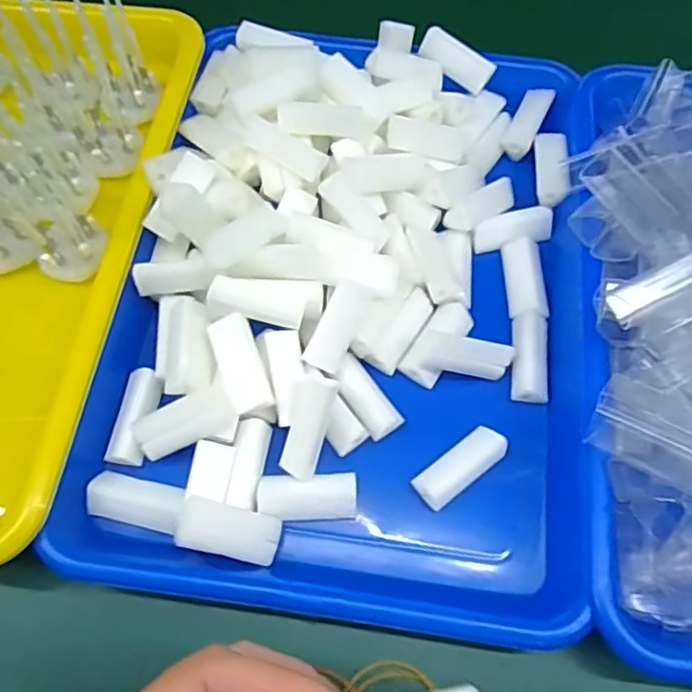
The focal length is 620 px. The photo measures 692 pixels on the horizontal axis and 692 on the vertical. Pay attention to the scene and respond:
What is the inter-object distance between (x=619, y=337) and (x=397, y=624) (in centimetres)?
16.7

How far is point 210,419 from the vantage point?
286 mm

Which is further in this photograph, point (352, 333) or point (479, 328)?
point (479, 328)

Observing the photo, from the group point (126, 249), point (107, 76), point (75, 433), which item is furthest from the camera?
point (107, 76)

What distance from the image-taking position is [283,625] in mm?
352

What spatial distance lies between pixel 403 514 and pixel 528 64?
27.9 centimetres

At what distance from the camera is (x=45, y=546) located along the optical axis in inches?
10.20

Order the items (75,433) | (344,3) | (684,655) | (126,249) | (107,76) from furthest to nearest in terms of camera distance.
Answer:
1. (344,3)
2. (107,76)
3. (126,249)
4. (75,433)
5. (684,655)

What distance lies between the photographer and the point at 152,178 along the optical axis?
323mm

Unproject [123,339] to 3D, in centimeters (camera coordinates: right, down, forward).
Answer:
(-11.2, -0.3, 31.0)

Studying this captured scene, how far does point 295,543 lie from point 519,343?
0.490 ft

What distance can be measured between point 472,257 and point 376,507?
151mm

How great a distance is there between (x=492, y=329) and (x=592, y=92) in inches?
6.47

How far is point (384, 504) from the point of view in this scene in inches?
11.50

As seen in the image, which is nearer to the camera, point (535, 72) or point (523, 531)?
point (523, 531)

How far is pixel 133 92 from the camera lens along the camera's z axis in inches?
14.38

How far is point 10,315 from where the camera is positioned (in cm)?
37.1

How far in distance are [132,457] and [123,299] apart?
79 millimetres

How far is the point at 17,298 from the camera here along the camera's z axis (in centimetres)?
37.0

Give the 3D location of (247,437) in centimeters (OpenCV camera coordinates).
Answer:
(-4.7, 4.3, 29.4)

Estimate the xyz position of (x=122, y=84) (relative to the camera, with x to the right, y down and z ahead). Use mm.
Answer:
(-132, -154, 364)

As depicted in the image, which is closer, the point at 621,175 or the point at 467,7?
the point at 621,175

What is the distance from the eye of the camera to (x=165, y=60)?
37.7 centimetres
